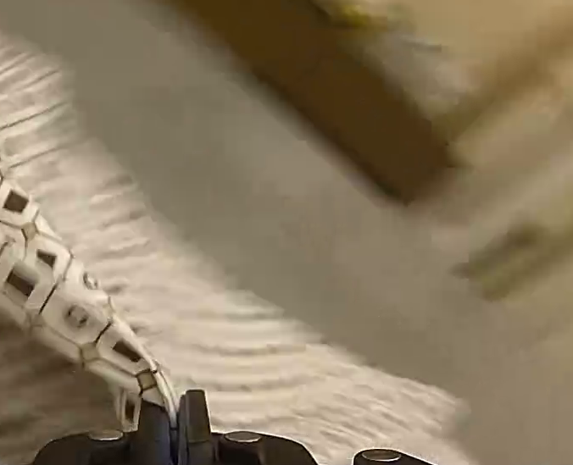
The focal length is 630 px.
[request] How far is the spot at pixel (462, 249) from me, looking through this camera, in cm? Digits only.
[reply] 229.2
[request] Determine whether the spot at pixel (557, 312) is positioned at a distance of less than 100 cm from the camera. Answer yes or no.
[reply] no
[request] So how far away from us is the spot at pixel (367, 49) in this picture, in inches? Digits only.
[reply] 70.5
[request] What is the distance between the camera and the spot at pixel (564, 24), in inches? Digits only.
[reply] 77.1
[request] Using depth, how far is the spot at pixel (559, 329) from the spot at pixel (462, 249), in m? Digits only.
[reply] 0.469
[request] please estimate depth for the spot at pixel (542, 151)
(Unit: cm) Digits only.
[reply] 199.7
